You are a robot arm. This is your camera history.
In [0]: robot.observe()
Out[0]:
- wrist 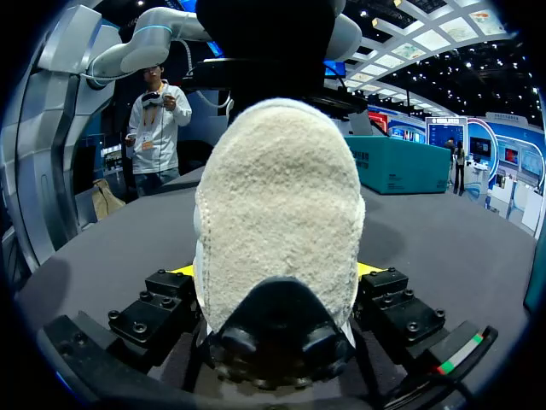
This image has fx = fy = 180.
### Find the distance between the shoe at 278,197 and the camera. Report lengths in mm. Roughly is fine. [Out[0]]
~60 millimeters

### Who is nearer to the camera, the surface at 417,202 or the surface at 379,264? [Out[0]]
the surface at 379,264

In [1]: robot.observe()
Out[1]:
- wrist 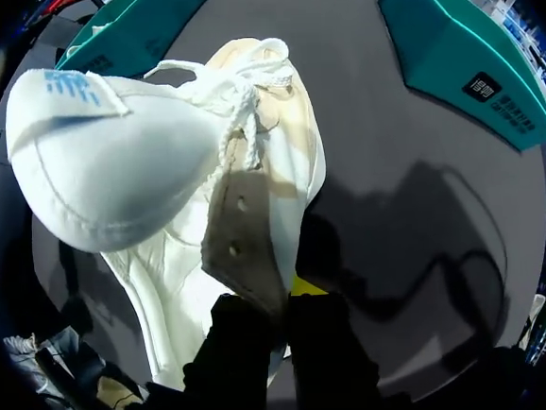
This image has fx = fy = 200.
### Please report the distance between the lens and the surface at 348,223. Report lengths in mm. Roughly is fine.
~197 millimeters

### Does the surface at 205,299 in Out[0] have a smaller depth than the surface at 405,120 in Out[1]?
yes

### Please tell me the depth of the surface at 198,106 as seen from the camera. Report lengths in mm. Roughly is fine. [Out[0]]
~2315 millimeters

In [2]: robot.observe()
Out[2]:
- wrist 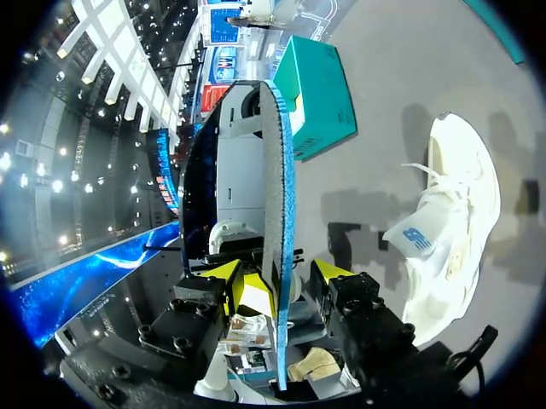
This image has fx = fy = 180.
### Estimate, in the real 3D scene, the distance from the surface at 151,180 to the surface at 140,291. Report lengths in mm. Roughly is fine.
~4148 millimeters

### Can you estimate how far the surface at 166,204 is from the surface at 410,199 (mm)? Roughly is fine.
~6453 millimeters

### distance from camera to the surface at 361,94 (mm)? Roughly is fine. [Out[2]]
~342 millimeters

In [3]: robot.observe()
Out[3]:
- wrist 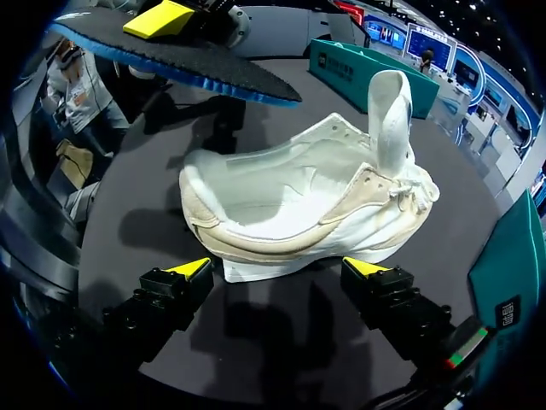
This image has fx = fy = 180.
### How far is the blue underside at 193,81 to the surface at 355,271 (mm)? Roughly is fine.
~120 millimeters

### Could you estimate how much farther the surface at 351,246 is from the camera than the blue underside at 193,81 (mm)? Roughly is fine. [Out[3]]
~85 millimeters

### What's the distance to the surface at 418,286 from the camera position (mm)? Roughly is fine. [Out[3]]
~149 millimeters

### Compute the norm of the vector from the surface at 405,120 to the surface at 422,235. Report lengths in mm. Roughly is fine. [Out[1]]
~145 millimeters

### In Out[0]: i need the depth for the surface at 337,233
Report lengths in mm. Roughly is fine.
~60 millimeters

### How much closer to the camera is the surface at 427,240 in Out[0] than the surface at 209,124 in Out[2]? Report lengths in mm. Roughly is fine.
2319 millimeters

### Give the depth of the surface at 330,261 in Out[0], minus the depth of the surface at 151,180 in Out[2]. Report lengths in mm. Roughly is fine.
-5032 millimeters

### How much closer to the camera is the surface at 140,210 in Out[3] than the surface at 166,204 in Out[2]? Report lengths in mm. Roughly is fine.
5106 millimeters

